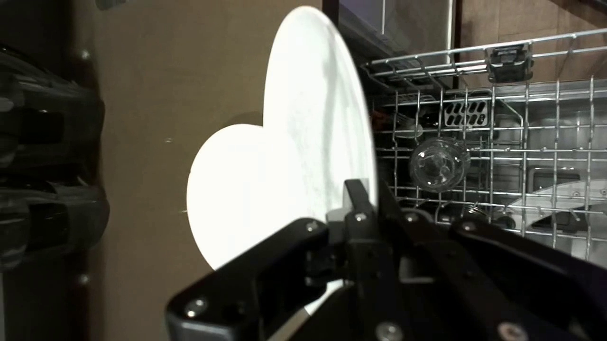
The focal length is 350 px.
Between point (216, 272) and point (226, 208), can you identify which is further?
point (226, 208)

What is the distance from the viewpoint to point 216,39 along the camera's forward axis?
1.628 feet

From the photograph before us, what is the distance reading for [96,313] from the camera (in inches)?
28.12

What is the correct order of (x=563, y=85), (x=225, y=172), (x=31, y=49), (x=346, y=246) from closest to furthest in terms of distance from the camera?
(x=346, y=246)
(x=225, y=172)
(x=563, y=85)
(x=31, y=49)

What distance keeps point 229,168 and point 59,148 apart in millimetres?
414

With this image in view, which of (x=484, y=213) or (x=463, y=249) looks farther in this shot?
(x=484, y=213)

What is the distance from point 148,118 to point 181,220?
0.613 ft

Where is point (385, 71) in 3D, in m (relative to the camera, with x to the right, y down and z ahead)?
(0.127, -0.158, 0.552)

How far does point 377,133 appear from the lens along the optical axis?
70.8 centimetres

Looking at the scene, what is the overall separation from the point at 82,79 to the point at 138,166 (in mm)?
249

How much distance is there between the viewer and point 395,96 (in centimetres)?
68.9

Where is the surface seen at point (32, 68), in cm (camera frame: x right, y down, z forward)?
(-44.3, -16.7, 56.4)

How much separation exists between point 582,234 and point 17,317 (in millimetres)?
1043

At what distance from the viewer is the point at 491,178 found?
605 mm

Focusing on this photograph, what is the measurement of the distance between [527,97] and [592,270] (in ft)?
1.869

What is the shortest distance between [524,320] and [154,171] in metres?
0.598

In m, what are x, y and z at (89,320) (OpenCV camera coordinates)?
(-0.453, 0.315, 0.730)

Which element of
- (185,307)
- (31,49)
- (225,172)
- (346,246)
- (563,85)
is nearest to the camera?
(185,307)

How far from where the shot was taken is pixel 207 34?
19.91 inches

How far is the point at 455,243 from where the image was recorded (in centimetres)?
10.5

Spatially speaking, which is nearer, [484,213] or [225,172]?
[225,172]

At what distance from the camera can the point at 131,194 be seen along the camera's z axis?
62.9 cm

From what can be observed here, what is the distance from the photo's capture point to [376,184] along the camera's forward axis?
0.152 m
